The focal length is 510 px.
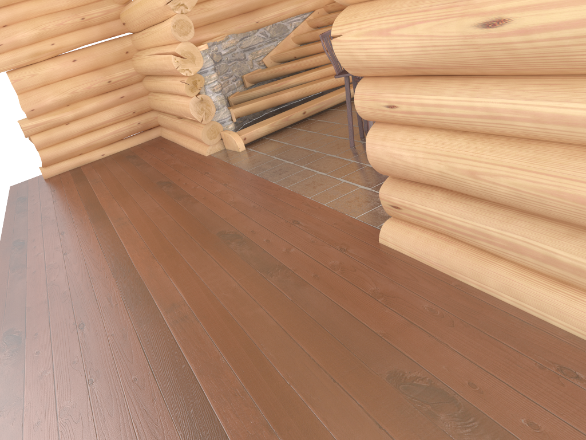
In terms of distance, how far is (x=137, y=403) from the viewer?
288 cm

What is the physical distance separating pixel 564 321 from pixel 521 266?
0.39 m

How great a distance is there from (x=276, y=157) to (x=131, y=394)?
13.4 ft

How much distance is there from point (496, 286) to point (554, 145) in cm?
87

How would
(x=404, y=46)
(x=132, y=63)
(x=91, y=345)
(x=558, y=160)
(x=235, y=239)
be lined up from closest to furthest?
1. (x=558, y=160)
2. (x=404, y=46)
3. (x=91, y=345)
4. (x=235, y=239)
5. (x=132, y=63)

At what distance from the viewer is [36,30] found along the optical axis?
883cm

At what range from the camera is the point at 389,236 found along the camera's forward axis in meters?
3.65

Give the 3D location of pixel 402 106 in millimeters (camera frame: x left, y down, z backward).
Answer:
(-645, -666, -2989)

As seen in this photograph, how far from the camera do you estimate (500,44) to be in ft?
7.11

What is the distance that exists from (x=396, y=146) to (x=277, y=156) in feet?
11.5

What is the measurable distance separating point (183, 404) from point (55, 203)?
19.2ft

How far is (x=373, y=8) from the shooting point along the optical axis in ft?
9.65

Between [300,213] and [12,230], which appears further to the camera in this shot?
[12,230]

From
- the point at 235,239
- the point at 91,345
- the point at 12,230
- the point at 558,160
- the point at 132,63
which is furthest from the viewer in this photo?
the point at 132,63

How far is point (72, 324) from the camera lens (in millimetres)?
3957

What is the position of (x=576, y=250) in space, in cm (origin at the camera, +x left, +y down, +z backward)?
(-131, 14, -234)

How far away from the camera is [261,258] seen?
13.3 feet

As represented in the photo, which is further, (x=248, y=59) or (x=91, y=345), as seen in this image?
(x=248, y=59)

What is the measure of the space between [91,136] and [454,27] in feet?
28.6

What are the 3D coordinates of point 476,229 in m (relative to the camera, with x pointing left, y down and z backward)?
(-1.04, 0.05, -2.87)

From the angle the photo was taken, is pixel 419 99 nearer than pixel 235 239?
Yes

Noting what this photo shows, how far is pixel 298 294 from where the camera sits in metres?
3.43

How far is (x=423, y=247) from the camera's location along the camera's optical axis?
3.35 metres
